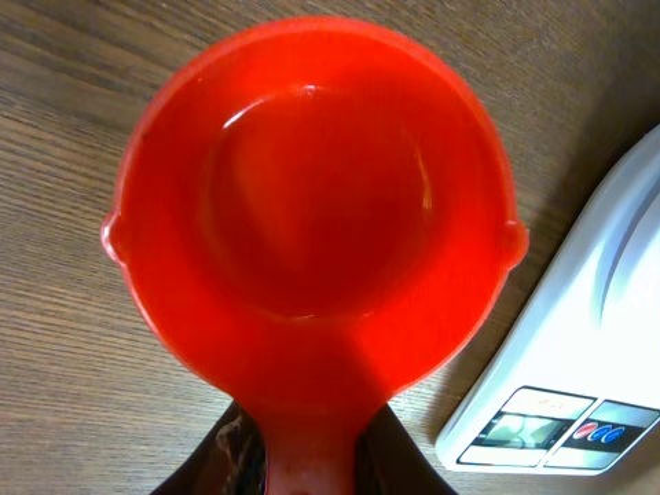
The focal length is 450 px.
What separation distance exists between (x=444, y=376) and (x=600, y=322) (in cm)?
7.4

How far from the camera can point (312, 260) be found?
10.4 centimetres

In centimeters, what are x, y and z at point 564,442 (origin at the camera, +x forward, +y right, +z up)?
(25.2, 13.2, -11.0)

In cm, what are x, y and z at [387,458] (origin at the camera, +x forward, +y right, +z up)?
(6.4, 0.8, -3.0)

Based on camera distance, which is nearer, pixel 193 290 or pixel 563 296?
pixel 193 290

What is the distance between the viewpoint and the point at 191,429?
0.17 m

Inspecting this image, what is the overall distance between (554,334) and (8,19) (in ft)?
0.73

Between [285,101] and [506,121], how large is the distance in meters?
0.11

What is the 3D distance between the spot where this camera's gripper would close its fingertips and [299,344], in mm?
13

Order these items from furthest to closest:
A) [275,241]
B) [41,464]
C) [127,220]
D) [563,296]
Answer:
1. [563,296]
2. [41,464]
3. [275,241]
4. [127,220]

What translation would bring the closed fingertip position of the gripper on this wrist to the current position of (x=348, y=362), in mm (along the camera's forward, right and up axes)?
(-2, 7, 10)

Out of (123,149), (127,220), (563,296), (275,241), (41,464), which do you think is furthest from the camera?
(563,296)

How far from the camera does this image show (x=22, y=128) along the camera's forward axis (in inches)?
4.53

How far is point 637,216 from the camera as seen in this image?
184 millimetres

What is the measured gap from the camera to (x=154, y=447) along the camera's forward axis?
170 millimetres

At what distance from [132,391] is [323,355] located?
0.319 feet

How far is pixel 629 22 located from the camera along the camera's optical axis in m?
0.18

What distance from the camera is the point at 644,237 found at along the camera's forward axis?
180 mm

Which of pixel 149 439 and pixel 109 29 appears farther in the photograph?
pixel 149 439

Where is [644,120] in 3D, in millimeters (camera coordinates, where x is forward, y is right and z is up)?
(202, 141, 57)

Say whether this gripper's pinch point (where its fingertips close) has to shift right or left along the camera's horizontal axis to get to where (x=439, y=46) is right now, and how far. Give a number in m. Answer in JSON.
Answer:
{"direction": "right", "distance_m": 0.040}

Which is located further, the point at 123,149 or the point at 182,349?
the point at 123,149

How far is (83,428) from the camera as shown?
0.16 meters

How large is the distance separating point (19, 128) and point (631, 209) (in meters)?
0.22

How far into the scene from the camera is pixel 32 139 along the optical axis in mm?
117

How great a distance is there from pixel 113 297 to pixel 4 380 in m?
0.04

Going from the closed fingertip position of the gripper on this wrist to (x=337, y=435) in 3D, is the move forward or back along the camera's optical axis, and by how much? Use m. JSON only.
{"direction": "back", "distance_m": 0.019}
